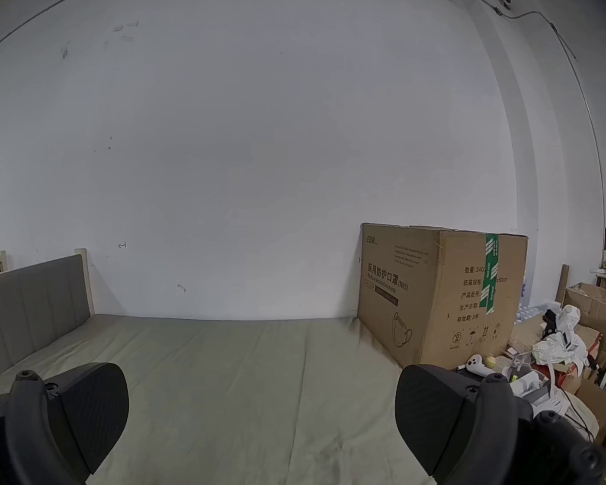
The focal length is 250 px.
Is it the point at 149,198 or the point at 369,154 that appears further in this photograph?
the point at 369,154

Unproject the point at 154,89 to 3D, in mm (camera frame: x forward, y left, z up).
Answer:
(990, 755, 847)

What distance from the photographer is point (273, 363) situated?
2.617 feet

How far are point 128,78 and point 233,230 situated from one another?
1.097 meters

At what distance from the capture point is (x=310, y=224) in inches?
47.75

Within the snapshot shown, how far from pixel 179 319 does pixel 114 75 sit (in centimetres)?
147.7

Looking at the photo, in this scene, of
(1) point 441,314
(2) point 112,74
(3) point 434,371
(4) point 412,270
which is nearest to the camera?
(3) point 434,371

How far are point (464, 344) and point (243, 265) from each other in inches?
40.01

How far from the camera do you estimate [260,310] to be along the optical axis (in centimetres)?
120.4

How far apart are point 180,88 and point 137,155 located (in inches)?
16.76

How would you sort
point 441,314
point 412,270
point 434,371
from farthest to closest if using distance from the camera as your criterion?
1. point 412,270
2. point 441,314
3. point 434,371

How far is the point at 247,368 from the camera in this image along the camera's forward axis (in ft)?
2.459

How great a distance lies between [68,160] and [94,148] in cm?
20.9

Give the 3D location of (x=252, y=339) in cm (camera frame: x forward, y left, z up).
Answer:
(97.3, 20.4, -41.1)

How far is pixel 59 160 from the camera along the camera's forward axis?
2.943 ft

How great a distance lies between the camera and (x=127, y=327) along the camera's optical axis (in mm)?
912

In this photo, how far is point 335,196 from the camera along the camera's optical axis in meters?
1.222

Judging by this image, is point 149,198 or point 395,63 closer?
point 149,198

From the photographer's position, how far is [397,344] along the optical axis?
33.62 inches

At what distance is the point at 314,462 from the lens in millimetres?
388

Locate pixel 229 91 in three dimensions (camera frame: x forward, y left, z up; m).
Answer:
(1.072, 0.342, 0.778)

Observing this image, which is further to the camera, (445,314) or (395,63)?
(395,63)

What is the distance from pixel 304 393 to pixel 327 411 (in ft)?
0.320
